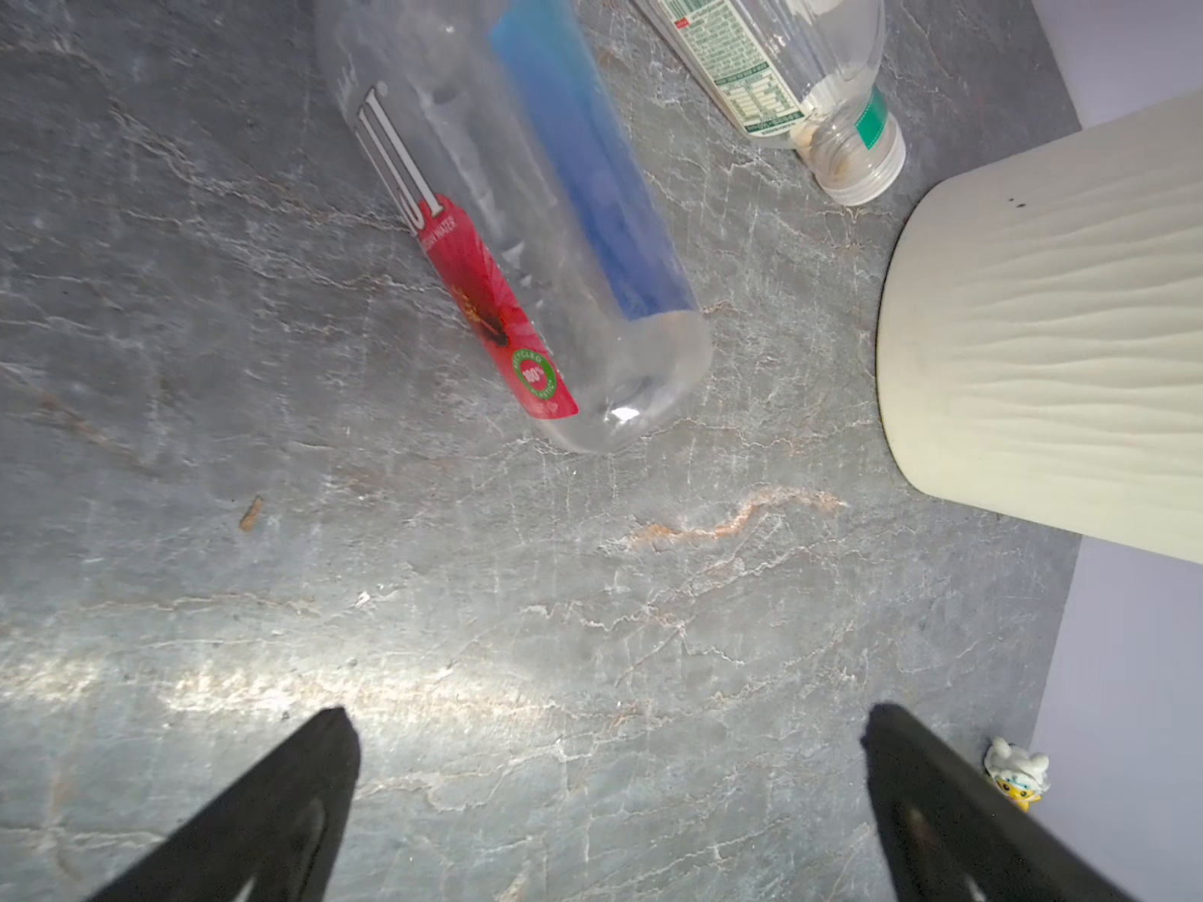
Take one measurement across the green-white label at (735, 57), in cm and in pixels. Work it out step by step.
Physical span: about 2.4 cm
Opposite edges: (708, 76), (757, 43)
Span in pixels = sqrt((757 - 708)^2 + (76 - 43)^2) = 59 px
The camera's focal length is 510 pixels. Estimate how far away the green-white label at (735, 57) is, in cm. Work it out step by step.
Distance from the camera = focal length * physical span / span in pixels = 510 * 2.4 / 59 = 20.7 cm
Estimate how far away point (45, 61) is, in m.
0.129
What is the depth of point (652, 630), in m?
0.258
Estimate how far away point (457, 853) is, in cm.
21.4
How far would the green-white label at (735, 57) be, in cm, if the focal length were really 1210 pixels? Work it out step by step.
Distance from the camera = focal length * physical span / span in pixels = 1210 * 2.4 / 59 = 49.2 cm
